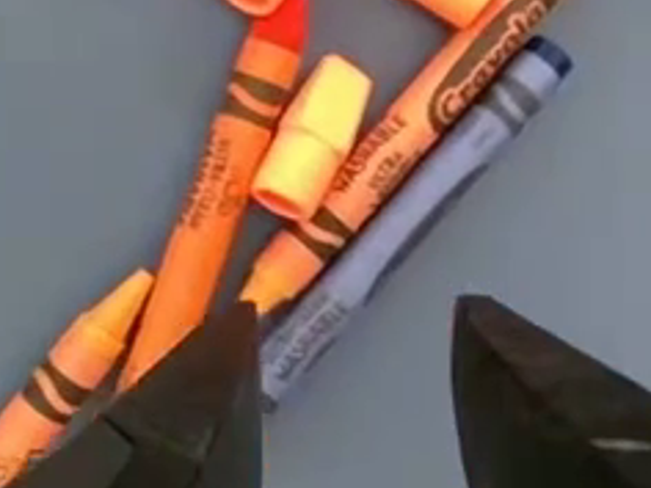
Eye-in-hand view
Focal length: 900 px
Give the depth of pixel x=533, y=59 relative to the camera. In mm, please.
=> Approximately 139 millimeters.
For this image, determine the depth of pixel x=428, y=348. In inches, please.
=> Approximately 5.6 inches.
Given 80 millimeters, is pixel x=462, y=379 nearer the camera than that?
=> No.
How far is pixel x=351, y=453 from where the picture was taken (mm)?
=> Approximately 142 millimeters.
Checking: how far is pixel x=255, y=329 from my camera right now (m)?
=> Approximately 0.096 meters.
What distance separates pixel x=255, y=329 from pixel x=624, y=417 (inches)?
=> Approximately 1.5 inches.
